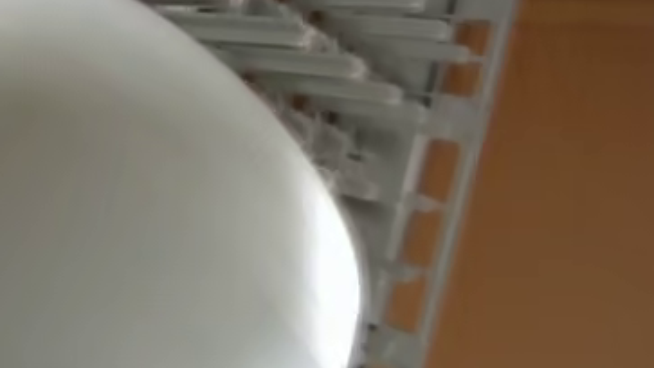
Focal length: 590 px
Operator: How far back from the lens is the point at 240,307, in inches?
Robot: 3.6in
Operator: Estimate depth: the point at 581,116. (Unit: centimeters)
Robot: 60.8cm
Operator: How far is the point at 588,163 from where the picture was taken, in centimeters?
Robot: 59.5cm
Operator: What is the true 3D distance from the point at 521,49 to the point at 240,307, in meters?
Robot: 0.614m
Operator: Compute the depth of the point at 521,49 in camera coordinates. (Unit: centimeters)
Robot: 64.6cm
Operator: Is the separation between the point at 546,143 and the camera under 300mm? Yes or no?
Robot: no
